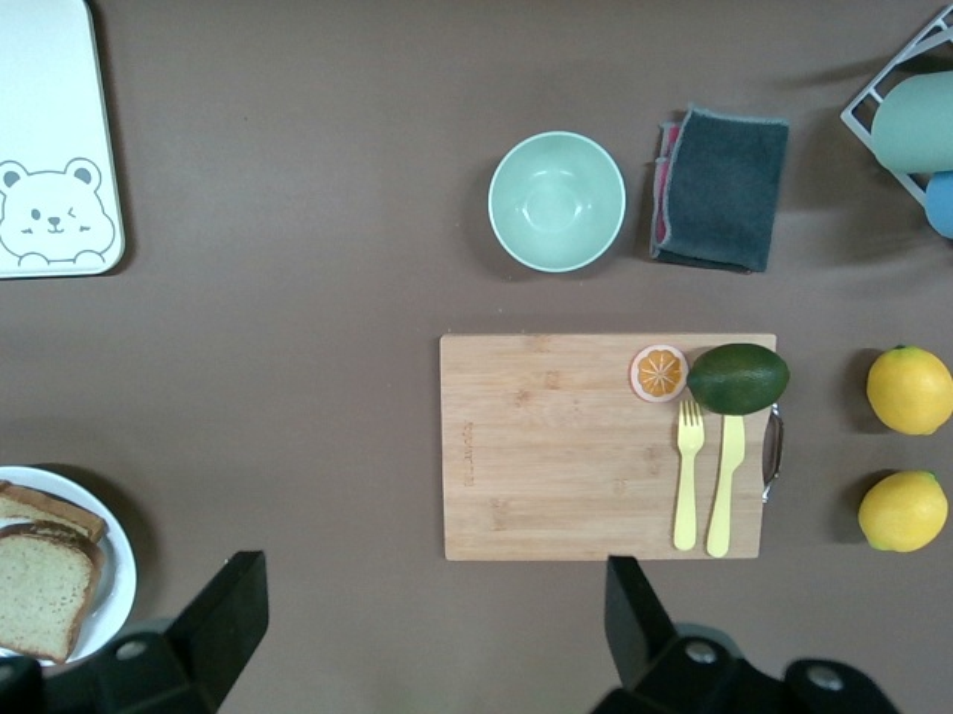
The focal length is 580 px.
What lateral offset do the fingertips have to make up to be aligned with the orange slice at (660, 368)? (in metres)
Around 0.190 metres to the right.

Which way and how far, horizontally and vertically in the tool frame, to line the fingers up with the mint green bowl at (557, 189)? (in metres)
Move the gripper 0.087 metres to the right and 0.174 metres up.

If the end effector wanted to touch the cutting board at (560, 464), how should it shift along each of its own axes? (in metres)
In the end effector's own frame, reaching the cutting board at (560, 464) takes a move of 0.096 metres to the right, 0.095 metres down and 0.409 metres forward.

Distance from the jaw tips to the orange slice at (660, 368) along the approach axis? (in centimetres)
Still 39.8 centimetres.

